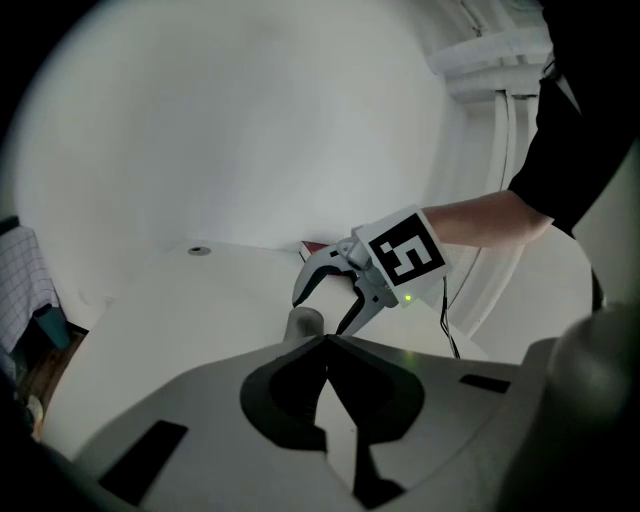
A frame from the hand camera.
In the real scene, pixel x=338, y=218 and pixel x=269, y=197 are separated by 27 cm, point to point.
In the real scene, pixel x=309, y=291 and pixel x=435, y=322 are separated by 39 cm, point to point.
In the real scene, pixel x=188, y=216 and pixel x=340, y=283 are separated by 54 cm, point to point.
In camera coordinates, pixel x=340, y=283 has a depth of 43 cm.
